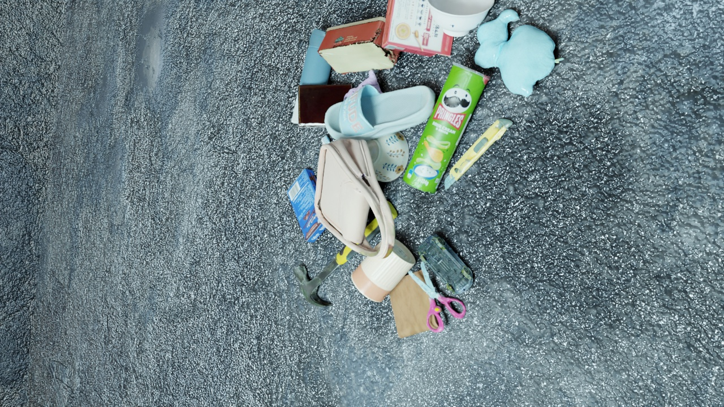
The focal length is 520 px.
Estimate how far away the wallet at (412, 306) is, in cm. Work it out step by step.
Edges: (405, 275), (418, 333)
Actual size ≈ 11.7 cm
Size in pixels = √((418 − 405)² + (333 − 275)²) = 59 px
Depth = focal length × actual size / size in pixels = 520 × 11.7 / 59 = 103.1 cm
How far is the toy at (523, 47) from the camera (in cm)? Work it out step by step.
Edges: (481, 24), (546, 76)
Actual size ≈ 14.0 cm
Size in pixels = √((546 − 481)² + (76 − 24)²) = 83 px
Depth = focal length × actual size / size in pixels = 520 × 14.0 / 83 = 87.7 cm
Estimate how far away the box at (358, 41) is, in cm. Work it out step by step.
Edges: (318, 51), (399, 51)
Actual size ≈ 16.8 cm
Size in pixels = 399 − 318 = 81 px
Depth = focal length × actual size / size in pixels = 520 × 16.8 / 81 = 107.9 cm
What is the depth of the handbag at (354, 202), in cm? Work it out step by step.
Edges: (338, 139), (381, 258)
Actual size ≈ 23.9 cm
Size in pixels = √((381 − 338)² + (258 − 139)²) = 127 px
Depth = focal length × actual size / size in pixels = 520 × 23.9 / 127 = 97.9 cm
